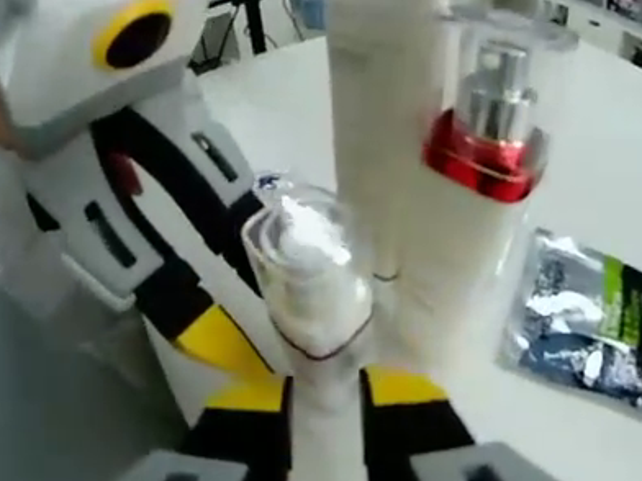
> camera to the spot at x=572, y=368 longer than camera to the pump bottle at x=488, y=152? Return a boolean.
True
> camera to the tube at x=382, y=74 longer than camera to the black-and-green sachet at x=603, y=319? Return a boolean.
False
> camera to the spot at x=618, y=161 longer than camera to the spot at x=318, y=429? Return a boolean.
True
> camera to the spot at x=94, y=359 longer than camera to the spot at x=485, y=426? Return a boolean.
True
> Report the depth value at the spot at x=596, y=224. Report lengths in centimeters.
22.0
